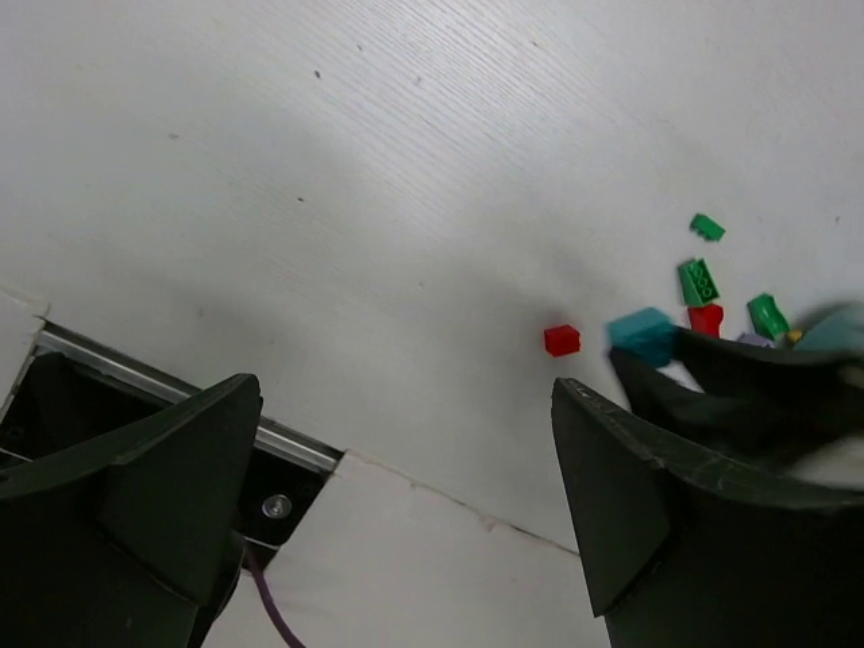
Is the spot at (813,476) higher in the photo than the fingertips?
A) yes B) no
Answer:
B
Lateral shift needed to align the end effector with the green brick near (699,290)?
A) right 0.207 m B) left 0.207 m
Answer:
A
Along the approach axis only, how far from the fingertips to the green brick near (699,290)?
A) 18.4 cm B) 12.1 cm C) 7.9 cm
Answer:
A
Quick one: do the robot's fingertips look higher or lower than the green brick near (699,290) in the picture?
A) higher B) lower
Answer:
B
